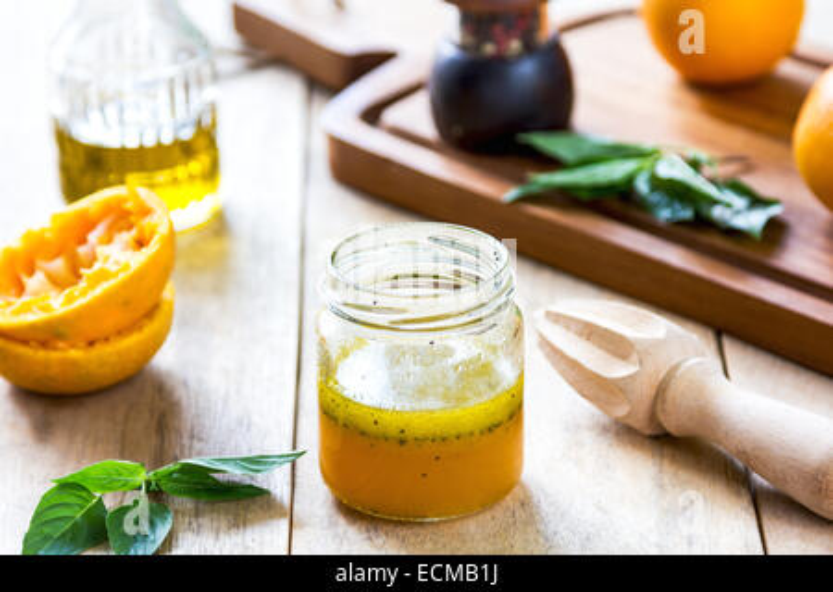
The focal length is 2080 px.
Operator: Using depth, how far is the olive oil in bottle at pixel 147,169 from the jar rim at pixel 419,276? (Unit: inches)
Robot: The distance is about 7.2 inches.
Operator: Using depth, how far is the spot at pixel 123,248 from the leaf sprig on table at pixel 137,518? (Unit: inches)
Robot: The distance is about 4.7 inches.
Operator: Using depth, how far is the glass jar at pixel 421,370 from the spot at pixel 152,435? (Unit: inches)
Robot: The distance is about 4.4 inches.
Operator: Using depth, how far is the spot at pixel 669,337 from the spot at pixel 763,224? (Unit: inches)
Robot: The distance is about 4.9 inches.
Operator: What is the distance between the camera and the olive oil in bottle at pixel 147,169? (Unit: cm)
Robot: Maybe 85.1 centimetres.
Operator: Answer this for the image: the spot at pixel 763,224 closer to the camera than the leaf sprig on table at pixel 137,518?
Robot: No.
